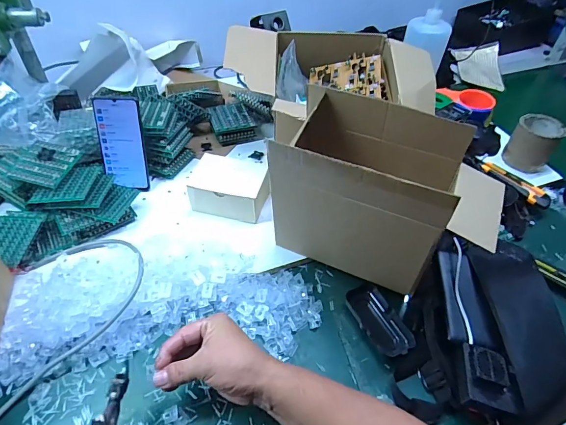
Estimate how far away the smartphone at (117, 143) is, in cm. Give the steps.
Edges: (114, 96), (128, 187)
Physical size across the line of sight ≈ 15.9 cm
Size in the image = √((128 - 114)² + (187 - 96)²) = 92 px
Focal length ≈ 370 px
Distance = focal length · physical size / size in the image = 370 · 15.9 / 92 = 63.9 cm
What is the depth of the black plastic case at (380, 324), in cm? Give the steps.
Edges: (354, 288), (404, 354)
Physical size across the line of sight ≈ 11.9 cm
Size in the image = √((404 - 354)² + (354 - 288)²) = 83 px
Distance = focal length · physical size / size in the image = 370 · 11.9 / 83 = 53.0 cm
